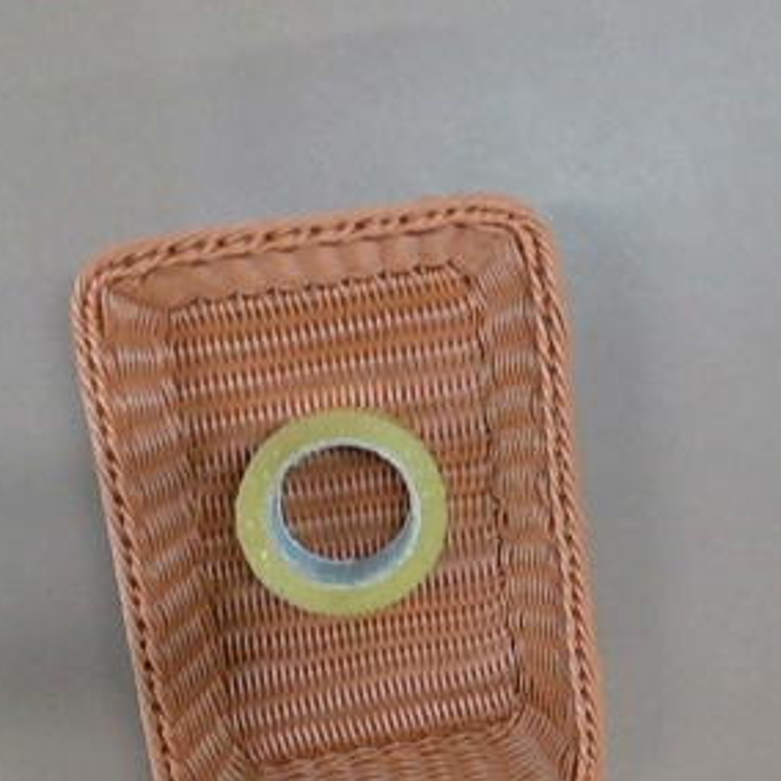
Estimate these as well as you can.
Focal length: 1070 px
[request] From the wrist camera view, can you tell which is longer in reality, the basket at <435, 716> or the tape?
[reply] the basket
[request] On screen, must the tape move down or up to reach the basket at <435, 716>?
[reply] down
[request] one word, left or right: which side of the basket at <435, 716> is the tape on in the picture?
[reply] left
